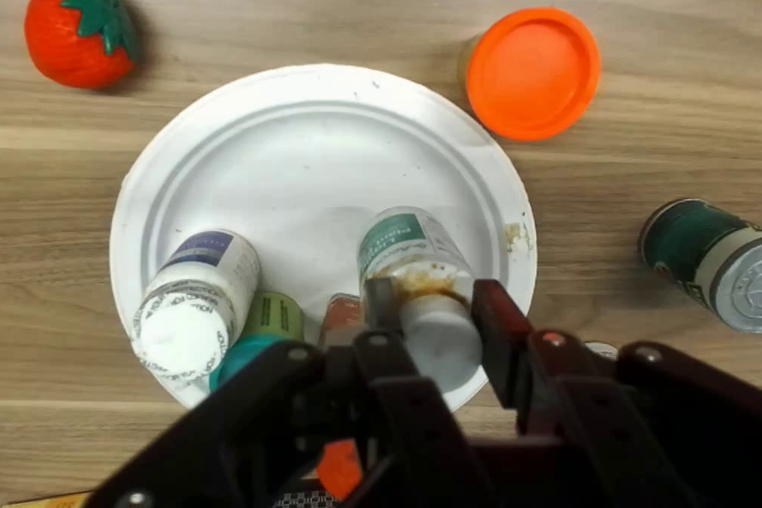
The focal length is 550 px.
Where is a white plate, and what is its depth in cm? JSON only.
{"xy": [317, 144], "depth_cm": 27.7}
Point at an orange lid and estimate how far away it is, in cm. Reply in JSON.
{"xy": [534, 61], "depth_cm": 21.9}
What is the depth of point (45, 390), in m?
0.330
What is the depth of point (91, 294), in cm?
30.8
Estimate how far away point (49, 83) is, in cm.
27.0
